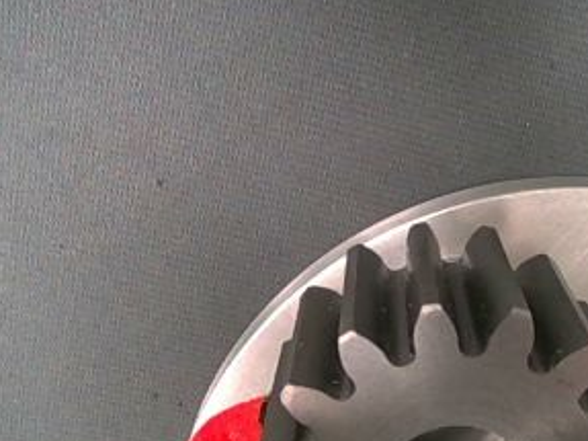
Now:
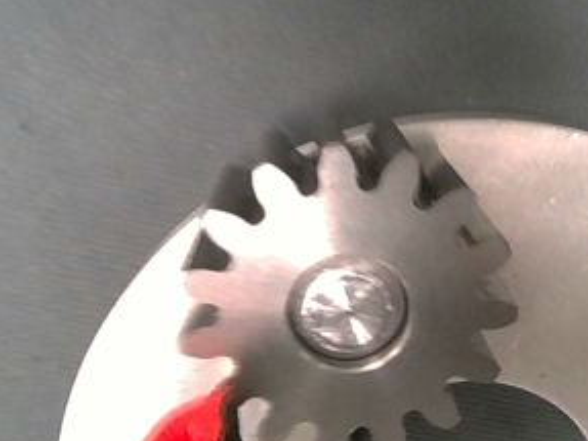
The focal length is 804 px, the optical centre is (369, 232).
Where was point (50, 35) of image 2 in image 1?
[189, 99]
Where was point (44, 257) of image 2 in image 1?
[170, 302]
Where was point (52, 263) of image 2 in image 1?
[177, 308]
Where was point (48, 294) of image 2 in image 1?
[171, 336]
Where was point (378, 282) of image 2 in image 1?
moved
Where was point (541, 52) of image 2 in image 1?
out of view
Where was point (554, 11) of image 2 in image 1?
out of view
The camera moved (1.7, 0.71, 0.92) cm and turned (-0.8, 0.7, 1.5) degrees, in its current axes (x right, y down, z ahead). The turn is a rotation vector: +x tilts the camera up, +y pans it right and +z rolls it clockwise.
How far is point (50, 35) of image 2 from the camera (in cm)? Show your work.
Match in image 1: (189, 99)
Lens distortion: small
Corrected for the turn = (189, 99) rotated by (0.8, -0.7, -1.5) degrees = (175, 92)
Shift in x = 175 − 50 = 125 px
Pixels from centre = 175 − 369 = -194 px
Depth = (focal length × move right − pixels from centre × move ahead) ÷ shift = (804 × 1.7 − (-194) × 0.92) ÷ 125 = (1366.8 − (-178.48)) ÷ 125 = 1545.28 ÷ 125 = 12.4 cm
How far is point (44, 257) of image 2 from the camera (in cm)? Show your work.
Match in image 1: (170, 302)
Lens distortion: small
Corrected for the turn = (170, 302) rotated by (0.8, -0.7, -1.5) degrees = (162, 296)
Shift in x = 162 − 44 = 118 px
Pixels from centre = 162 − 369 = -207 px
Depth = (focal length × move right − pixels from centre × move ahead) ÷ shift = (804 × 1.7 − (-207) × 0.92) ÷ 118 = (1366.8 − (-190.44)) ÷ 118 = 1557.24 ÷ 118 = 13.2 cm
